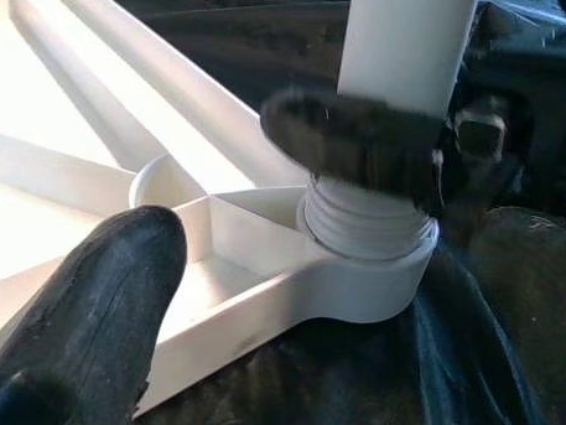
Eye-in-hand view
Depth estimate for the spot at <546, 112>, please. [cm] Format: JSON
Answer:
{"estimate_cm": 12.4}
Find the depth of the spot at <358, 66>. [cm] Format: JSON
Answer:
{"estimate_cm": 15.0}
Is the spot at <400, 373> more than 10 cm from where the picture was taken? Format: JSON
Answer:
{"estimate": true}
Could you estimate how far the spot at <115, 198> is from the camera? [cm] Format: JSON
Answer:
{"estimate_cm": 21.5}
